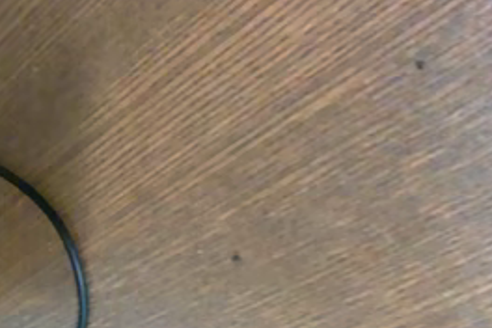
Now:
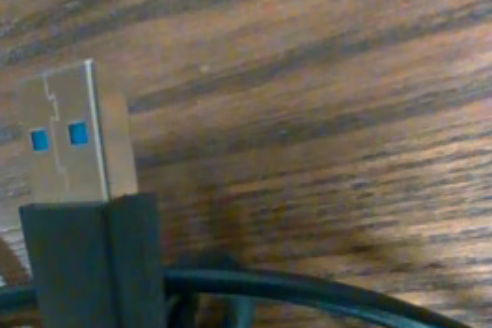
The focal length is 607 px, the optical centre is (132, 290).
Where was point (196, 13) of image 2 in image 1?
out of view
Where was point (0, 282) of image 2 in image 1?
out of view
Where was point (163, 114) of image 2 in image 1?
out of view
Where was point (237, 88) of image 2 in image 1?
out of view
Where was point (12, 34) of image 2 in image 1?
out of view
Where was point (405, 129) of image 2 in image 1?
out of view
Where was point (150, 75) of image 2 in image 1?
out of view
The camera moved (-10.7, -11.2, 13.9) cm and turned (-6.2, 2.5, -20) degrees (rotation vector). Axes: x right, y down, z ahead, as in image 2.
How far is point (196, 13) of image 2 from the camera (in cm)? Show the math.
Match in image 1: out of view, so can't triangulate
Depth by eye ≈ 8.3 cm
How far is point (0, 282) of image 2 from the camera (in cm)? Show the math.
Match in image 1: out of view, so can't triangulate
Depth by eye ≈ 11.4 cm
